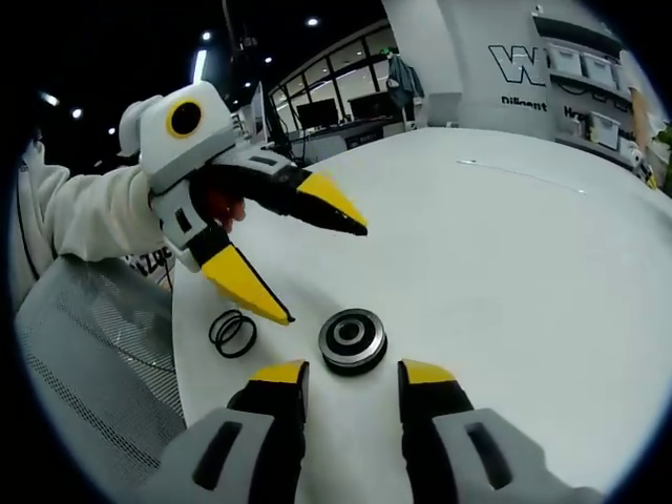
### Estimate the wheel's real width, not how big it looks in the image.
4.1 cm

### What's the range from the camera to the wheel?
12.4 cm

